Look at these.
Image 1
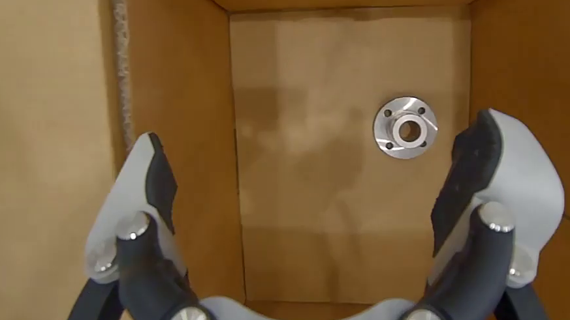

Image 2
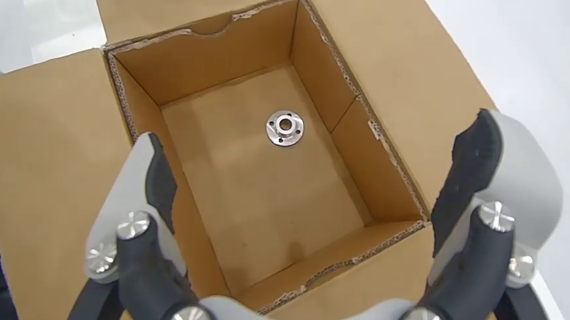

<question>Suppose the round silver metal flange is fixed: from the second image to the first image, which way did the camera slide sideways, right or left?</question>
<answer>left</answer>
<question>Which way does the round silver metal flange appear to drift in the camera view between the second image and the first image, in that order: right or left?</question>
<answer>right</answer>
